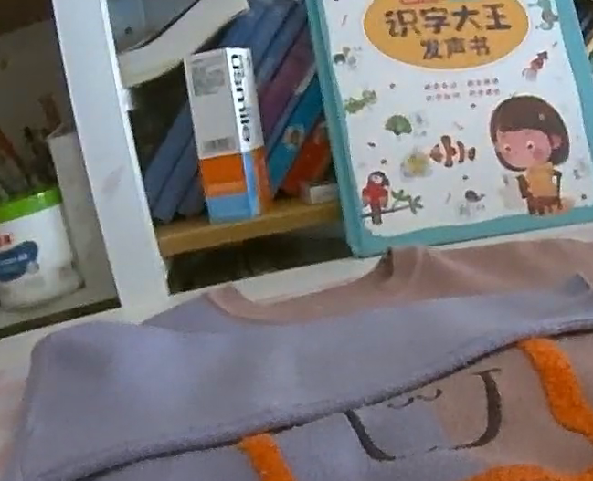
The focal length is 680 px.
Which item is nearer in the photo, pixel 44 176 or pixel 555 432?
pixel 555 432

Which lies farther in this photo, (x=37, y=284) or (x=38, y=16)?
(x=38, y=16)

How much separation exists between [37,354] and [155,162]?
0.881 feet

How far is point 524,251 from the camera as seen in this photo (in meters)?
0.435

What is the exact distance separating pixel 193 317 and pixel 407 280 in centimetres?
14.0

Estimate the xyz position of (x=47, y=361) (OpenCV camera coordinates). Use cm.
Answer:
(-14.3, 6.3, 36.5)

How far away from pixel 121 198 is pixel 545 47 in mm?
387

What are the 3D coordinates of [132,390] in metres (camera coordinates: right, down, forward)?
(-0.079, 0.069, 0.315)

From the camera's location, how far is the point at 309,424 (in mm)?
262

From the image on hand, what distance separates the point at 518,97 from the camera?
0.566m

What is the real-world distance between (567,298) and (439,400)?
11.7 centimetres

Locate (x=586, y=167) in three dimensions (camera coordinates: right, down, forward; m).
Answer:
(0.250, -0.072, 0.561)

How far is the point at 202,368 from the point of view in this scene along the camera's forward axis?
1.094 ft

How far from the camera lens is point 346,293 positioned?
442mm

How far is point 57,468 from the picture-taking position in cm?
25.9

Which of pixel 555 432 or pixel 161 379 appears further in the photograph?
pixel 161 379

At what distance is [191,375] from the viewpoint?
32.8 cm

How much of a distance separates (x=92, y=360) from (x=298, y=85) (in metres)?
0.354

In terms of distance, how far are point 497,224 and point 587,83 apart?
0.545 feet

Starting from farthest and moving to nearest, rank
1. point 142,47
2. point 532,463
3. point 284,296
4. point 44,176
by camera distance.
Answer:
point 44,176 → point 142,47 → point 284,296 → point 532,463

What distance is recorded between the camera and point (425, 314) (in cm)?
34.8

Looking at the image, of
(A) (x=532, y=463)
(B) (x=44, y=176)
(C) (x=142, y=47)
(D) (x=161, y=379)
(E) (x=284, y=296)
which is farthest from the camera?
(B) (x=44, y=176)

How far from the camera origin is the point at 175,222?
1.990ft
